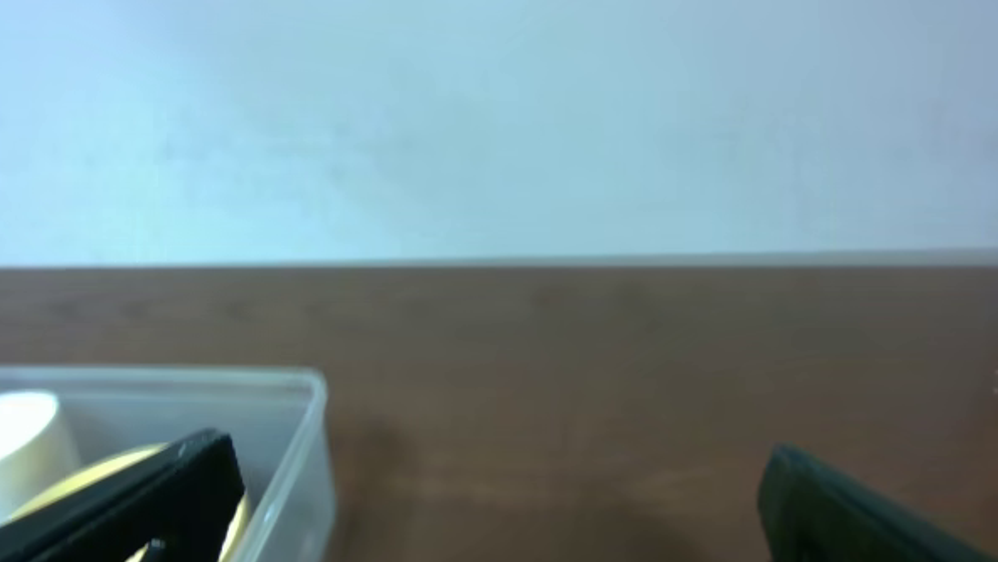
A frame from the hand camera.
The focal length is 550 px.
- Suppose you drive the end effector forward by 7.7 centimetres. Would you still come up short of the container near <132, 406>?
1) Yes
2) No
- 1) Yes
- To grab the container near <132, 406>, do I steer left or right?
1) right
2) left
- 2) left
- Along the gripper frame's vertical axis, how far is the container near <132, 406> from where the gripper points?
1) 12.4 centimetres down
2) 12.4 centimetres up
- 1) 12.4 centimetres down
